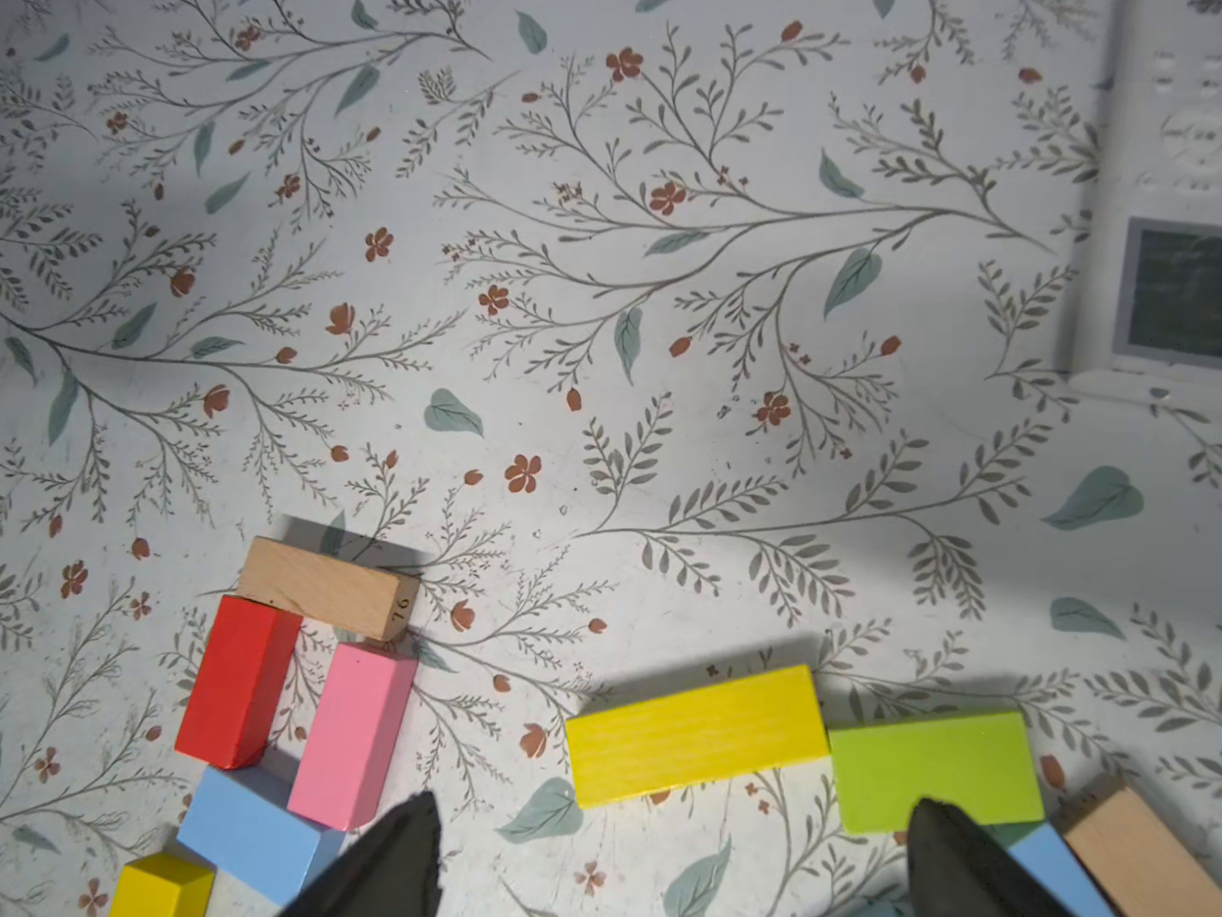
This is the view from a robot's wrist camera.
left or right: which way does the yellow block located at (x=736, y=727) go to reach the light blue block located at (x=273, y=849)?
left

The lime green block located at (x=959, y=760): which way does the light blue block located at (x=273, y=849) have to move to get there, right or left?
right

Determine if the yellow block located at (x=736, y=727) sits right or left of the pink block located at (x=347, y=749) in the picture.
right

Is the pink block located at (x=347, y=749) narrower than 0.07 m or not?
yes

